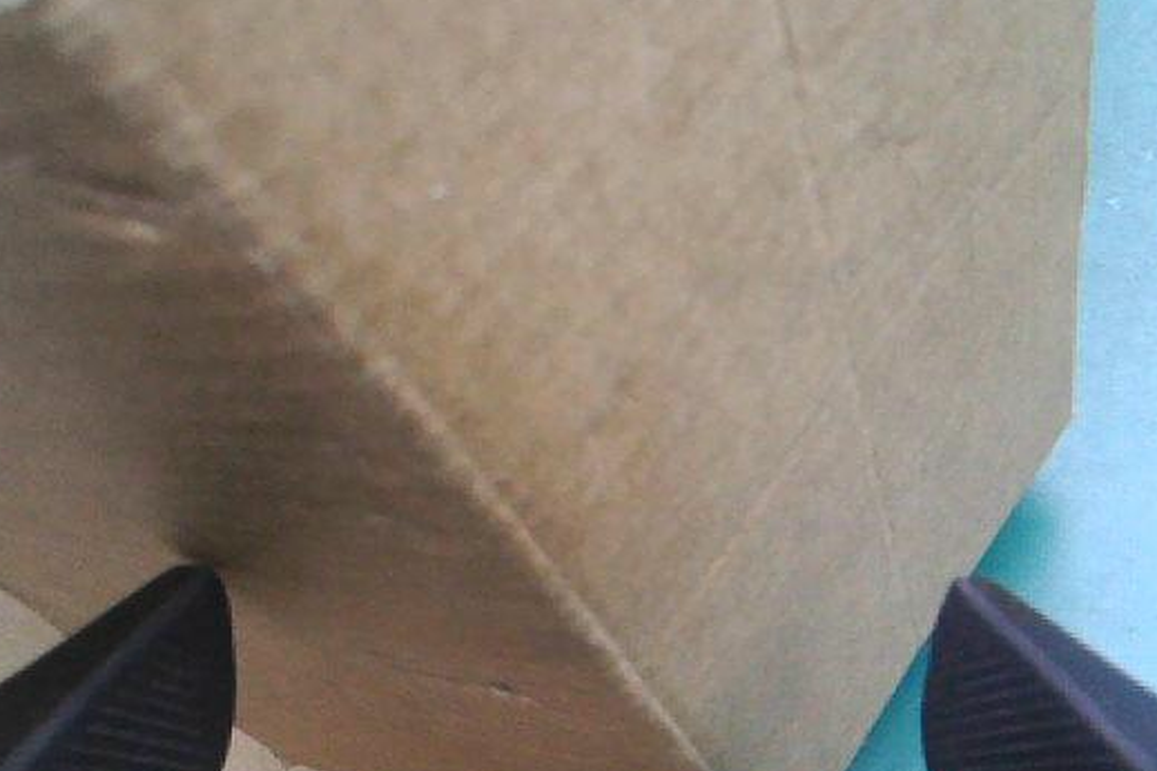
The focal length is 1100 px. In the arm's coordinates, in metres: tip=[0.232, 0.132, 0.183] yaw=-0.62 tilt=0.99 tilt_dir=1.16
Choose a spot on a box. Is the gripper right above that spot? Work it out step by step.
Box: at (549, 277)
Where the gripper would land: (579, 649)
Error right in the image ≈ 0.011 m (measured in the arm's xy plane; from this camera angle, the point appears left of the landing spot)
Error up in the image ≈ 0.014 m
Image right, in the arm's axes = (cos(yaw), sin(yaw)) = (cos(-0.62), sin(-0.62)) = (0.814, -0.581)
Image up, in the arm's axes = (-sin(yaw), cos(yaw)) = (0.581, 0.814)
Move = error right × image right + error up × image up = 0.011 × (0.814, -0.581) + 0.014 × (0.581, 0.814) = (0.017, 0.005) m
Goal = tip + move = (0.232, 0.132) + (0.017, 0.005) = (0.249, 0.137) m
Distance to move = √(0.017² + 0.005²) = 0.018 m
Lined up (within 0.02 m)? 0.018 < 0.02, so yes
